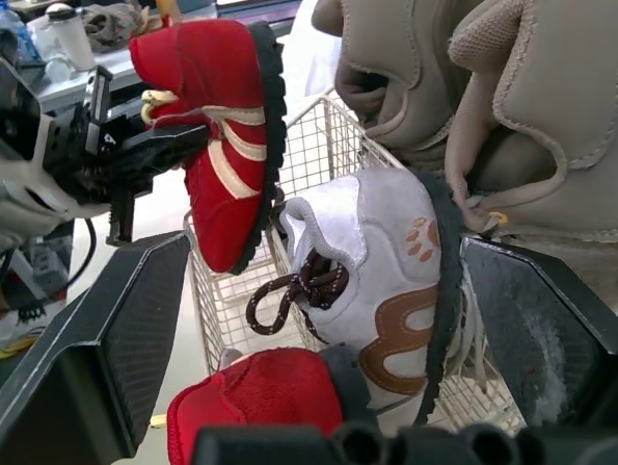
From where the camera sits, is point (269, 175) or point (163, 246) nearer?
point (163, 246)

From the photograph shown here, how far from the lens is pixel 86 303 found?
65 mm

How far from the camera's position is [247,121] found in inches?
8.43

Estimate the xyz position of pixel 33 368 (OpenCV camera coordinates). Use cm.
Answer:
(-3.9, 1.9, 5.6)

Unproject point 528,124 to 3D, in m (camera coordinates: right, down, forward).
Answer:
(0.058, -0.029, 0.109)

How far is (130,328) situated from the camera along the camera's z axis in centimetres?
6.7

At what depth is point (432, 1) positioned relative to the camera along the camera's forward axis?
0.530 ft

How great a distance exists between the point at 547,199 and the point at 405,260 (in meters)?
0.051

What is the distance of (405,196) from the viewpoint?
15.8 centimetres

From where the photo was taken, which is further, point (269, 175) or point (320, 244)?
point (269, 175)

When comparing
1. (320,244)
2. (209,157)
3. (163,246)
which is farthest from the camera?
(209,157)

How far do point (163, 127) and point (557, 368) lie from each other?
21.3 cm

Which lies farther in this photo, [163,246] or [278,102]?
[278,102]

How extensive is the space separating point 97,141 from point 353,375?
196mm

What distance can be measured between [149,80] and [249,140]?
0.058 m

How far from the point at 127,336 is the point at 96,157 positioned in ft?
0.655

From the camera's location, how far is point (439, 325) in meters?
0.166

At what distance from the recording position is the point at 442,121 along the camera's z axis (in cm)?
19.4

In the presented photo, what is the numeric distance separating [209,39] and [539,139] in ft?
0.509

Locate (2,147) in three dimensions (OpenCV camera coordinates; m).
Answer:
(-0.154, -0.043, 0.199)

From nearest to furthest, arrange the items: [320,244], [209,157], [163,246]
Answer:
[163,246] → [320,244] → [209,157]

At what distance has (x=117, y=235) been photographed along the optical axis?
0.801 ft

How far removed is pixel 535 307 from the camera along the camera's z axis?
0.074 metres
